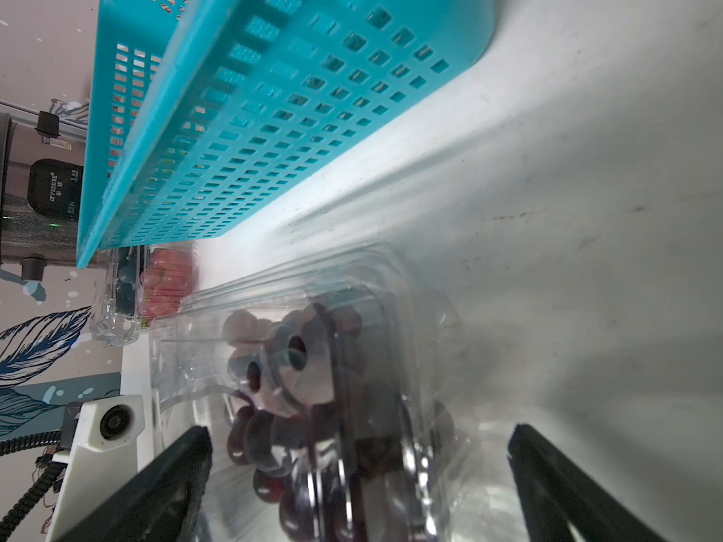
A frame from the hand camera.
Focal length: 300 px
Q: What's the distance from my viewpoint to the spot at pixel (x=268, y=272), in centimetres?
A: Roughly 23.4 cm from the viewpoint.
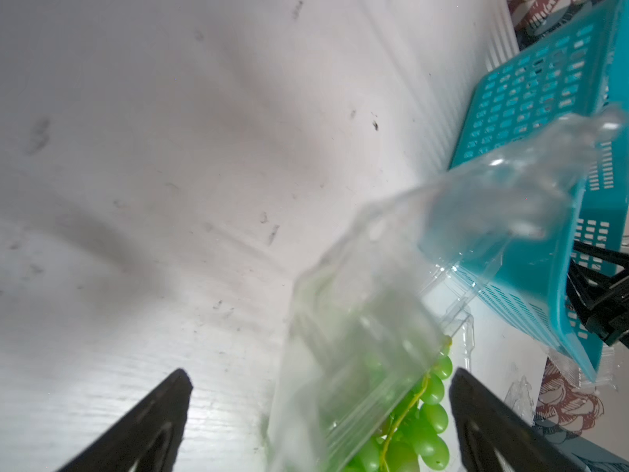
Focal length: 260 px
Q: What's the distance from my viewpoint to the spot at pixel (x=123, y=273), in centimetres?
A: Roughly 11.2 cm from the viewpoint.
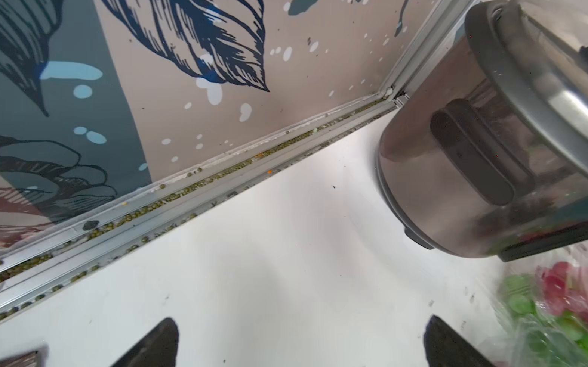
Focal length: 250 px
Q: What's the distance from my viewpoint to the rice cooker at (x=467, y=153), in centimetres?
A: Roughly 17.3 cm from the viewpoint.
